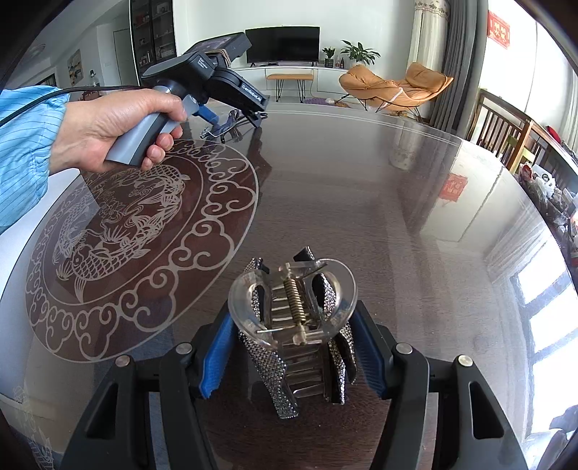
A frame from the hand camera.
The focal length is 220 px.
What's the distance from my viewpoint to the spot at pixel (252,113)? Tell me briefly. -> About 0.266 m from the camera.
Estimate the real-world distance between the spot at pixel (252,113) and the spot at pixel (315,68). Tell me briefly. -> ~2.477 m
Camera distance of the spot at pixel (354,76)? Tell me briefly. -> About 1.464 m.
